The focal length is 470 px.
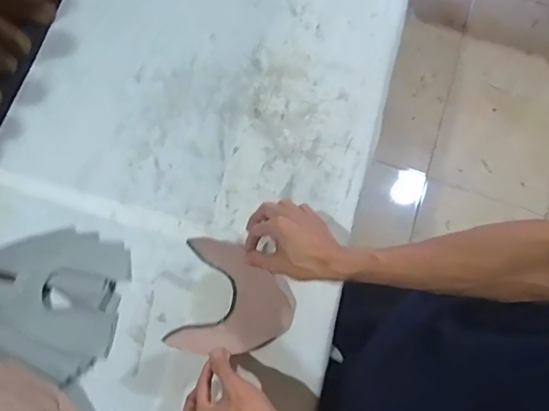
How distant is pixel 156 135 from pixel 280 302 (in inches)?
12.99

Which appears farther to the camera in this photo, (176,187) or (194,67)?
(194,67)

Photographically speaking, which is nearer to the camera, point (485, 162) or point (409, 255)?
point (409, 255)

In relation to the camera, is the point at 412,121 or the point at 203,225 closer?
the point at 203,225

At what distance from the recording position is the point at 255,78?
0.76m

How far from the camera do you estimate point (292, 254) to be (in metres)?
0.57

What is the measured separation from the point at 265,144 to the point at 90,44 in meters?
0.35

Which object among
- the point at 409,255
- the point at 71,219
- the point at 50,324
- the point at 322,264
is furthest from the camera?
the point at 71,219

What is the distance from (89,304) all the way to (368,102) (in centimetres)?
52.7

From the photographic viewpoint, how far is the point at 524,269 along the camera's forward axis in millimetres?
434

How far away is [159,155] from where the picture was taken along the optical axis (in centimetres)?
73.5

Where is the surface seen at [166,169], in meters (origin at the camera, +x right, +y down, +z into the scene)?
(-0.170, -0.056, 0.728)

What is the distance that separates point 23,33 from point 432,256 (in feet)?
2.38

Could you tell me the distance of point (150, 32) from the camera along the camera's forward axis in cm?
79.3

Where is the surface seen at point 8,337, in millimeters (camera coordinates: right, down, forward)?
(-348, 173, 598)

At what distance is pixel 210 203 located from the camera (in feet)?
2.38

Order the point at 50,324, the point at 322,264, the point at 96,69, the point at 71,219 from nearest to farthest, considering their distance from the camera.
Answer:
1. the point at 322,264
2. the point at 50,324
3. the point at 71,219
4. the point at 96,69

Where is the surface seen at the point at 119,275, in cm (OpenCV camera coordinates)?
(-22.8, 10.3, 67.9)

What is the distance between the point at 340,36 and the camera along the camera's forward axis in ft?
2.63

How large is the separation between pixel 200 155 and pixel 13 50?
0.35m

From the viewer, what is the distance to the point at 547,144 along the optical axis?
5.689 feet

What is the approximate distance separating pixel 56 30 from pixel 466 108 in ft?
4.43

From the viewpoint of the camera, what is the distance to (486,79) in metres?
1.71
